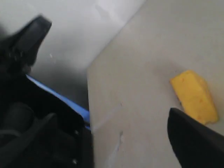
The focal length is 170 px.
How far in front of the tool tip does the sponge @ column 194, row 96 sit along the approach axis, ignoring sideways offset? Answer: 9.0 centimetres.
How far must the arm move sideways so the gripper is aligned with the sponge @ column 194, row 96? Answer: Right: 10.4 centimetres.
